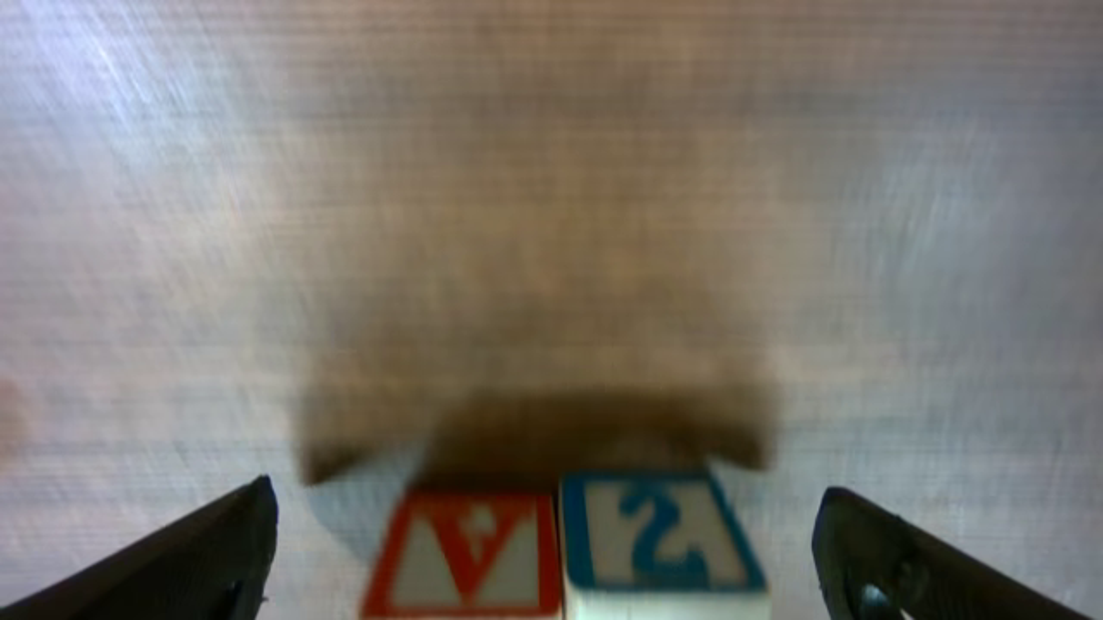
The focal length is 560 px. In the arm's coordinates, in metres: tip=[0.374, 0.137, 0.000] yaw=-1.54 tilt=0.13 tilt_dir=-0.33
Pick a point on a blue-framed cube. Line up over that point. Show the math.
Blue-framed cube: pixel (660, 560)
Spot straight below the gripper: (545, 513)
Gap right in the image ≈ 0.016 m
Gap up in the image ≈ 0.003 m
Image right, in the arm's axes = (cos(yaw), sin(yaw)) = (cos(-1.54), sin(-1.54)) = (0.031, -1.000)
Image up, in the arm's axes = (-sin(yaw), cos(yaw)) = (1.000, 0.031)
Move = gap right × image right + gap up × image up = 0.016 × (0.031, -1.000) + 0.003 × (1.000, 0.031) = (0.003, -0.016) m
Goal = tip + move = (0.374, 0.137) + (0.003, -0.016) = (0.377, 0.121) m
Length of the move = √(0.003² + (-0.016)²) = 0.016 m
Lined up to begin with (within 0.02 m)? 0.016 < 0.02, so yes
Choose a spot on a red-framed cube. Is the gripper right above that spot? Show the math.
Red-framed cube: pixel (469, 558)
Spot straight below the gripper: (545, 513)
Gap right in the image ≈ -0.012 m
Gap up in the image ≈ -0.002 m
Image right, in the arm's axes = (cos(yaw), sin(yaw)) = (cos(-1.54), sin(-1.54)) = (0.031, -1.000)
Image up, in the arm's axes = (-sin(yaw), cos(yaw)) = (1.000, 0.031)
Move = gap right × image right + gap up × image up = -0.012 × (0.031, -1.000) + (-0.002) × (1.000, 0.031) = (-0.002, 0.012) m
Goal = tip + move = (0.374, 0.137) + (-0.002, 0.012) = (0.372, 0.149) m
Length of the move = √((-0.002)² + 0.012²) = 0.012 m
Lined up (within 0.02 m)? 0.012 < 0.02, so yes
